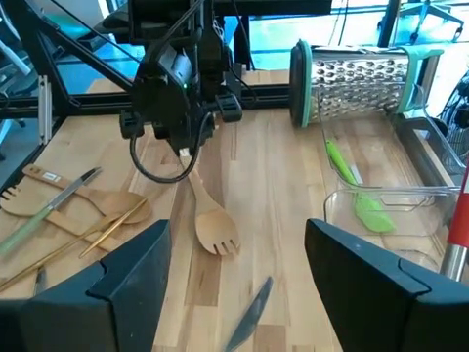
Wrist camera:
To bring the tool in line with the bright green spatula, nudge it right.
The fingertips would come level with the bright green spatula after a forward move of 12.6 in.
